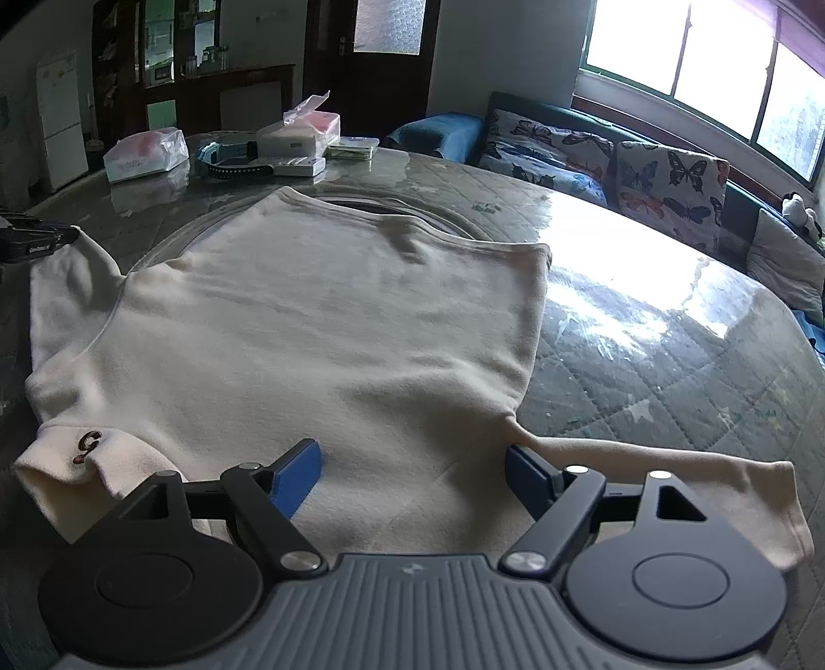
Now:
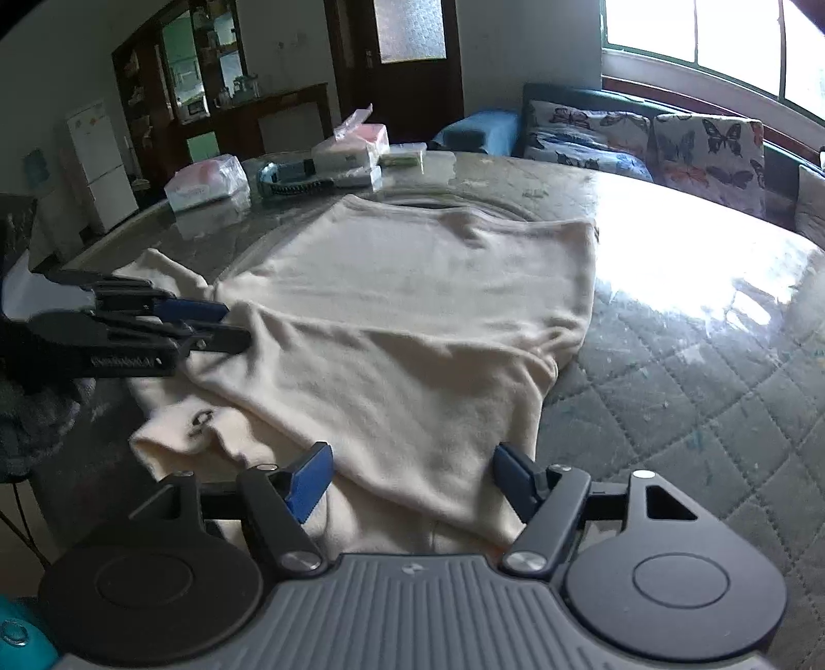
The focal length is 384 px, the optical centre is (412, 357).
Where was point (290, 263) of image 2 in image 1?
[210, 258]
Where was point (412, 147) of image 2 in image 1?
[364, 142]
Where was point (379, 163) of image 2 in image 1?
[326, 154]
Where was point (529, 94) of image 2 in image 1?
[496, 102]
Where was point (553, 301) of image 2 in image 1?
[493, 338]
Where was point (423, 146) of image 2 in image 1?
[376, 141]
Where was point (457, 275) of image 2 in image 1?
[389, 294]
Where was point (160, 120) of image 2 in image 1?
[125, 81]
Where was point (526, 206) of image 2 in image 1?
[475, 221]
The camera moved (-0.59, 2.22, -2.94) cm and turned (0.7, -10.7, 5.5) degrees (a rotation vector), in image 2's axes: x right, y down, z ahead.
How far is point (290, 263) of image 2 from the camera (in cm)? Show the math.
Match in image 1: (210, 258)
Lens distortion: too large to triangulate
Depth ≈ 33.4 cm
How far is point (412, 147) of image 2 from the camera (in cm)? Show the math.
Match in image 1: (364, 142)
Lens distortion: too large to triangulate
Depth ≈ 54.4 cm
